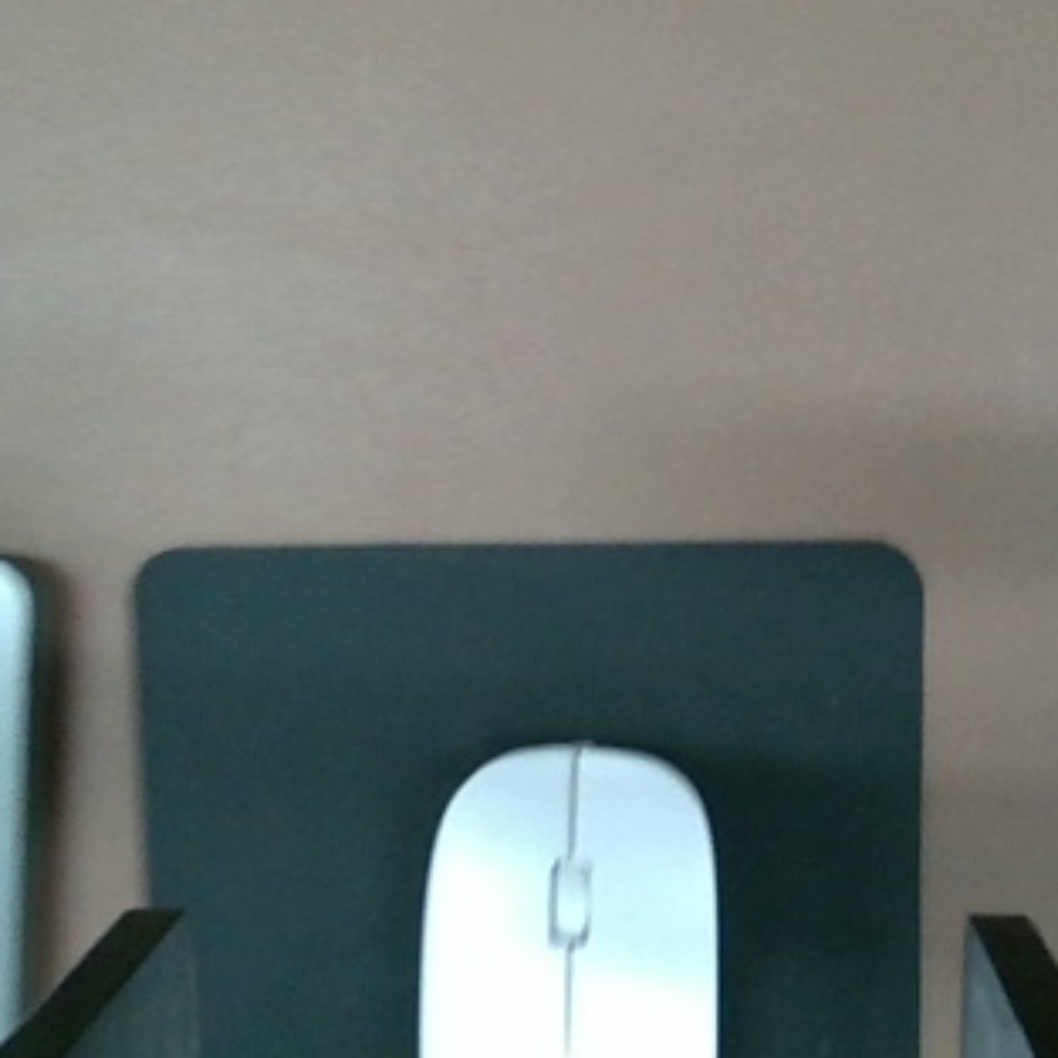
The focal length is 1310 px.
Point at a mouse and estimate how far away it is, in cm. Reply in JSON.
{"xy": [569, 883], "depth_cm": 26.0}
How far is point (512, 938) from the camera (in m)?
0.259
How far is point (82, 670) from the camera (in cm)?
27.3
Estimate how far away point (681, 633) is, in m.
0.271
